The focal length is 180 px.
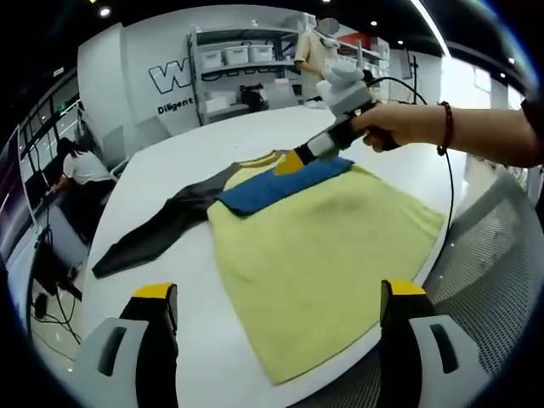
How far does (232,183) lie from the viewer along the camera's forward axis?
0.365 metres

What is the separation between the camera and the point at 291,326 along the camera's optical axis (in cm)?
15.1

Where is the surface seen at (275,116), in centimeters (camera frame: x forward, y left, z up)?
(94.6, 0.0, 50.2)

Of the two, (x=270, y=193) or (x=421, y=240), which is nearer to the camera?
(x=421, y=240)

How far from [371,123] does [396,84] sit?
499.1 centimetres

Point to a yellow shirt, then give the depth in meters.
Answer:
(323,246), 0.229 meters

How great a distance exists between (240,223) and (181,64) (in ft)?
9.011

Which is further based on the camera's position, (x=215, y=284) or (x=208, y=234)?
(x=208, y=234)

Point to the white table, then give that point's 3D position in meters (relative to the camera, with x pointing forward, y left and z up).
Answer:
(170, 170), at (0.494, 0.333, 0.106)

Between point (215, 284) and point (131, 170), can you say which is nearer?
point (215, 284)

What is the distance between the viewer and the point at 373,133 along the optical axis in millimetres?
221

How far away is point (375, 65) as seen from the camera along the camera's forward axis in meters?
2.782

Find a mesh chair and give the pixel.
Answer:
[501,246]

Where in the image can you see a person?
(81,170)

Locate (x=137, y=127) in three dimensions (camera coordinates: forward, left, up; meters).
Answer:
(1.290, 1.391, 0.771)

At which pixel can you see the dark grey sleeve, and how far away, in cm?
(157,234), 26.0 cm

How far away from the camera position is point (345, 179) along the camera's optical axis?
0.352 m

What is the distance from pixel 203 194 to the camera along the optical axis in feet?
1.107

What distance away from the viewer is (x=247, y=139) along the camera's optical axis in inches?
24.32

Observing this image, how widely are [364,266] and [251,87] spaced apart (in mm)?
3003

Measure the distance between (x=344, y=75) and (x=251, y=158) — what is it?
13.39 inches

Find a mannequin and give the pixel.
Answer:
[314, 47]

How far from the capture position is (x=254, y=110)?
205.0 centimetres
